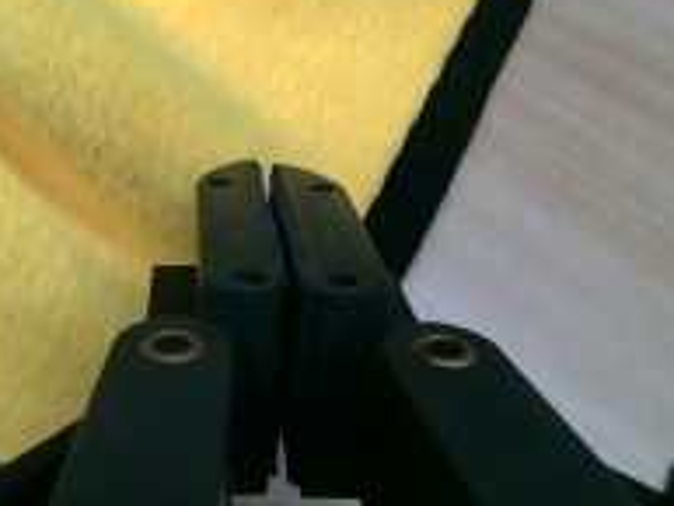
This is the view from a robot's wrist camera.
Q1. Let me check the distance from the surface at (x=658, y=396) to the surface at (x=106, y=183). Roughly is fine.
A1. 4 inches

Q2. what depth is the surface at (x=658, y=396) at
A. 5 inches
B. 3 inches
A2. A

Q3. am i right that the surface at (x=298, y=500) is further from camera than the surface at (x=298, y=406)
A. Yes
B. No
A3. A

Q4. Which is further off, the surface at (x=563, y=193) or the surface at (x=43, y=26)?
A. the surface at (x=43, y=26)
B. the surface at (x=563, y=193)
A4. B

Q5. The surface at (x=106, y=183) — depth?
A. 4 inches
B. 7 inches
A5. A

